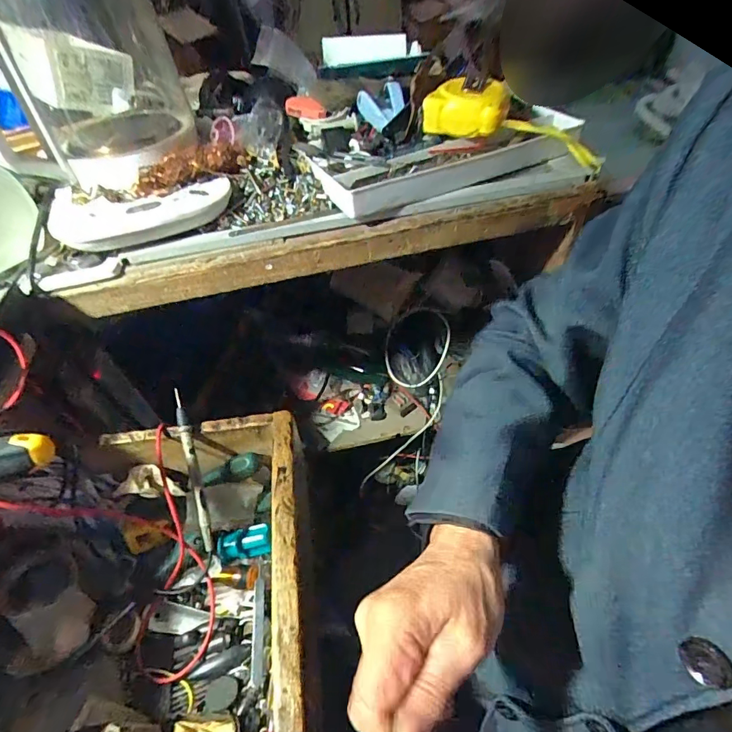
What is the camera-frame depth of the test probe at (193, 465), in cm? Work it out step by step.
Edges: (175, 388), (212, 555)
True size across the view ≈ 15.4 cm
Size in the image = √((212 - 175)² + (555 - 388)²) = 171 px
Focal length ≈ 450 px
Depth = focal length × true size / size in the image = 450 × 15.4 / 171 = 40.5 cm
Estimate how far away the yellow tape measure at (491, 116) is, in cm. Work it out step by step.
Edges: (421, 120), (601, 161)
True size across the view ≈ 18.8 cm
Size in the image = √((601 - 421)² + (161 - 120)²) = 185 px
Depth = focal length × true size / size in the image = 450 × 18.8 / 185 = 45.7 cm
